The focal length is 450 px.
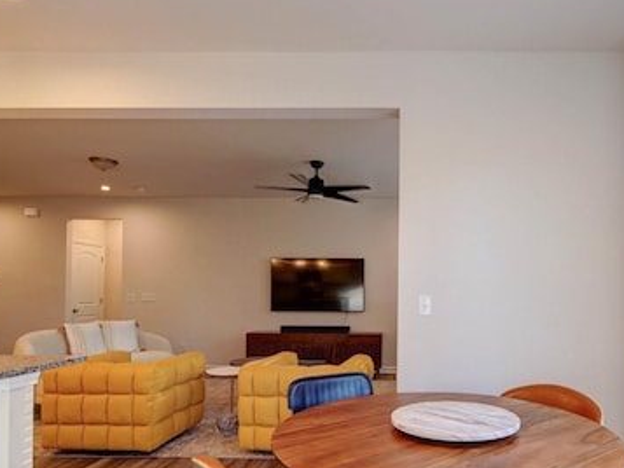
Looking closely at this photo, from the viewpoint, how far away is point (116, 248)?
26.1 feet

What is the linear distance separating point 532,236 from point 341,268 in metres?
4.49

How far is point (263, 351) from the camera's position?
673 centimetres

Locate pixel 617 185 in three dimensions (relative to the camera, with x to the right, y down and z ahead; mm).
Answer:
(1849, -290, 2462)

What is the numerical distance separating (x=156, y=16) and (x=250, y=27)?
483mm

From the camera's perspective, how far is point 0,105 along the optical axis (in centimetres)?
328

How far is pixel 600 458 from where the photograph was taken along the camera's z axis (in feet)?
3.45

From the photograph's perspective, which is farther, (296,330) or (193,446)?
(296,330)

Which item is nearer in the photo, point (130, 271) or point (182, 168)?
point (182, 168)

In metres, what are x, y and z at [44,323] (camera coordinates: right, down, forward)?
(-3.97, 1.47, 7.62)

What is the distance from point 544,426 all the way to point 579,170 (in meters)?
1.78

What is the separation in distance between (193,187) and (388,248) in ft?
9.69

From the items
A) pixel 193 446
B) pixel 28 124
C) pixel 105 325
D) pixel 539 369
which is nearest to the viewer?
pixel 539 369

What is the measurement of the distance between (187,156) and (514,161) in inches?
146

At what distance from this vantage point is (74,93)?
3.21 m

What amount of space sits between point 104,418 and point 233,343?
12.0 ft

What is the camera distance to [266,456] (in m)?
3.34

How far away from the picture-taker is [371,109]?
2.89m

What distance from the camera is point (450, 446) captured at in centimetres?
122

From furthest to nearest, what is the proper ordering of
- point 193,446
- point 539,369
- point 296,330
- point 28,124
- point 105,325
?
point 296,330 > point 105,325 > point 28,124 > point 193,446 > point 539,369

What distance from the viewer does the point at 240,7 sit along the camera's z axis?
2598mm

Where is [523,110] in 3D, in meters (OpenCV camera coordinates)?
(1.31, -0.74, 2.65)

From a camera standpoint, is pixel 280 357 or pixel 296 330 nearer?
pixel 280 357
